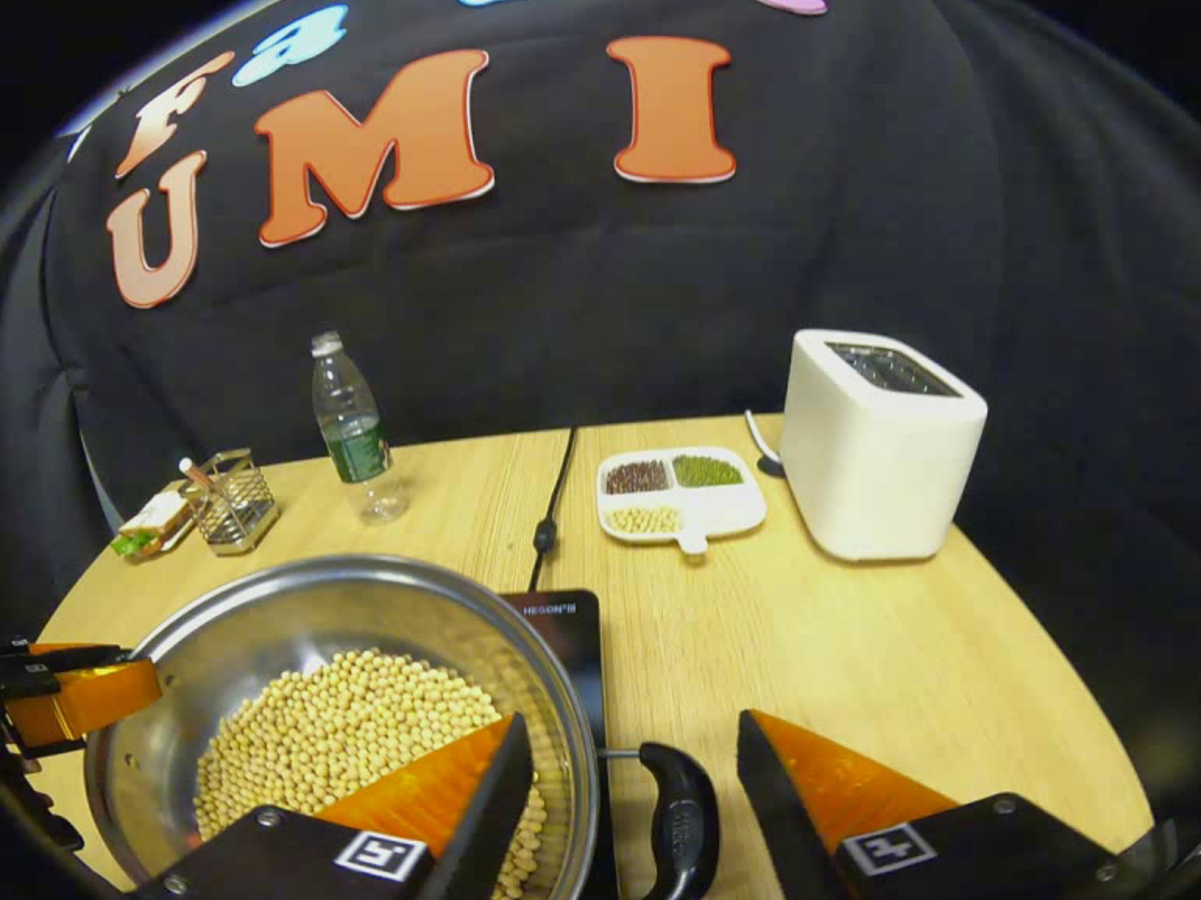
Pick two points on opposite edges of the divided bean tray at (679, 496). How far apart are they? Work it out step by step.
True size ~ 15.4 cm
Edge pixels: (597, 507), (762, 496)
Size in pixels = sqrt((762 - 597)**2 + (507 - 496)**2) = 165 px
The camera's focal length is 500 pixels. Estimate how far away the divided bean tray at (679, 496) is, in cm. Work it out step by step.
Depth = focal length * true size / size in pixels = 500 * 15.4 / 165 = 46.7 cm
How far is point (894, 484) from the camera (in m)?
0.314
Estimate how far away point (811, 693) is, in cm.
27.9
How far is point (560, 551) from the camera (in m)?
0.437
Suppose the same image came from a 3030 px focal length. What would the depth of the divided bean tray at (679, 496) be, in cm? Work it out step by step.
Depth = focal length * true size / size in pixels = 3030 * 15.4 / 165 = 282.8 cm
